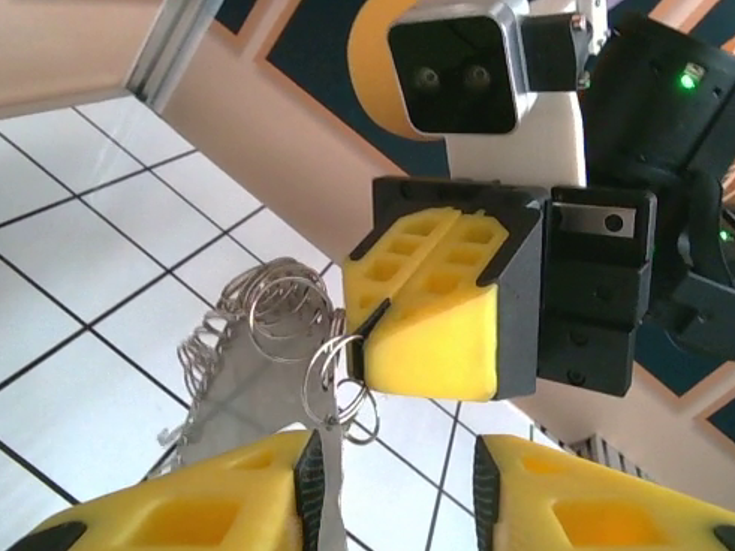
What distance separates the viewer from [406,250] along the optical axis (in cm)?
18.4

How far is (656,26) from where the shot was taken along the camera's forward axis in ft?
0.734

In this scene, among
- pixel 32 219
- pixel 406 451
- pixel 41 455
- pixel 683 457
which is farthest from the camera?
pixel 683 457

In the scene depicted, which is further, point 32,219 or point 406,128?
point 406,128

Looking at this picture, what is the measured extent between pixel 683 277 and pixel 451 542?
0.326 m

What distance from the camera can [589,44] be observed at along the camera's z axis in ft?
0.605

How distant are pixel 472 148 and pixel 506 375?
0.093m

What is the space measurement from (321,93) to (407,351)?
598 millimetres

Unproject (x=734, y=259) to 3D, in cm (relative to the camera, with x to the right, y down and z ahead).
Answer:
(16.5, -0.7, 25.9)

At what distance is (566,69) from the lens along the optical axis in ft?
0.590

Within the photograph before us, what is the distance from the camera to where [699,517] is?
0.215 ft

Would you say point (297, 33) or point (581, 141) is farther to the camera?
point (297, 33)

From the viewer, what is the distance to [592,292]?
0.197m

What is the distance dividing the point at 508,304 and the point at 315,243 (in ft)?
1.992

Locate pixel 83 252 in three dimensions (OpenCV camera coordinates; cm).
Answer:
(-22.1, -1.8, 46.6)

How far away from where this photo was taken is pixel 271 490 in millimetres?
73

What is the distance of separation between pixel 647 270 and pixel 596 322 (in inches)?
0.96

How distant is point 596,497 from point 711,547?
0.014m

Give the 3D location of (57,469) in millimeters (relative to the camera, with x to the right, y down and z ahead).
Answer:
(-175, 109, 344)

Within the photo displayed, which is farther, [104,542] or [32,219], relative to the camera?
[32,219]

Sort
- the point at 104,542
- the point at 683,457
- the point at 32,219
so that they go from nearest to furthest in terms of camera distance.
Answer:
the point at 104,542 → the point at 32,219 → the point at 683,457

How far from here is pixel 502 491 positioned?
0.075 metres

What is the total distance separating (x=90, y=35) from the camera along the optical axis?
0.595 meters
